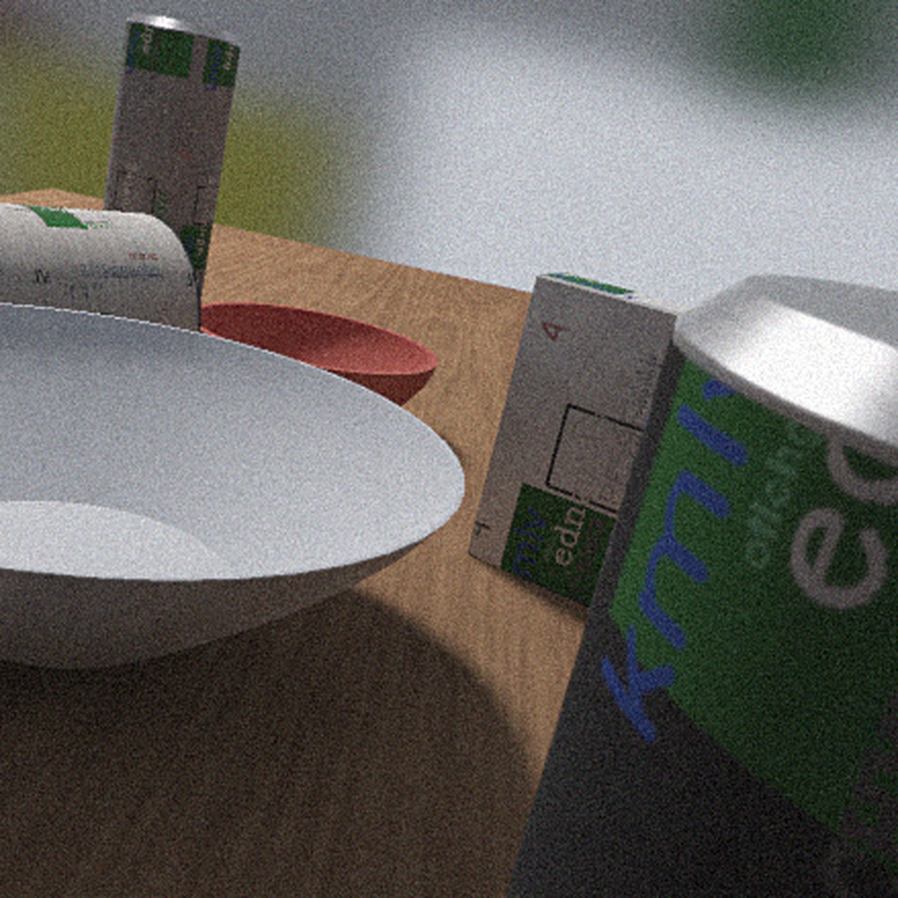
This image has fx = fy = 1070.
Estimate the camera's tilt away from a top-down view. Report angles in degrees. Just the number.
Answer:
73
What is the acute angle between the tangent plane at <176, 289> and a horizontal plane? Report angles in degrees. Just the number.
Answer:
63
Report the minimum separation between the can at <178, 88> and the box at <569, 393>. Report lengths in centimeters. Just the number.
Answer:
24.7
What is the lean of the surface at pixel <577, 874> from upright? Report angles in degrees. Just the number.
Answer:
0
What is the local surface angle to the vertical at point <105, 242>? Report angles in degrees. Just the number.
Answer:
56
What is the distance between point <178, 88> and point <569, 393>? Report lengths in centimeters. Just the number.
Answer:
27.7
